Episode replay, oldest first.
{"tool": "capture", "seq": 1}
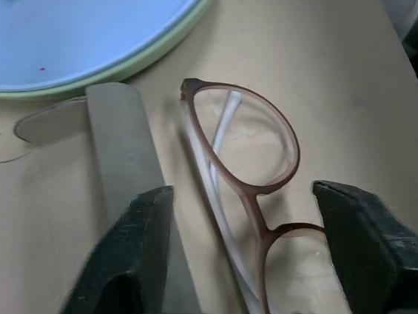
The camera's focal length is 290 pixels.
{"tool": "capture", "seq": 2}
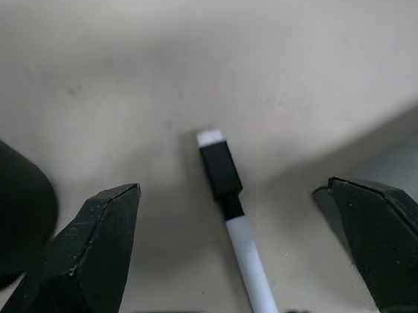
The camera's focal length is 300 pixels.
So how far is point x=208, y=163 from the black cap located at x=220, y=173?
Around 0.7 cm.
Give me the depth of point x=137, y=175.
Its depth is about 13.5 cm.
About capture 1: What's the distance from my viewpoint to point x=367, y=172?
Roughly 11.5 cm from the viewpoint.
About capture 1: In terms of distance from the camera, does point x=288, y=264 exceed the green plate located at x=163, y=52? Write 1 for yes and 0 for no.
0
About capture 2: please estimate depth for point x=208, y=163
Its depth is about 13.6 cm.
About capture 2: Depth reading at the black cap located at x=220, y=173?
The depth is 13.4 cm.
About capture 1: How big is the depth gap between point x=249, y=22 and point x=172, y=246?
Approximately 3.8 cm.
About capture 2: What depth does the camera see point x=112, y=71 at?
It's about 14.9 cm away.
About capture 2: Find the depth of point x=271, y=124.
I'd say 14.5 cm.
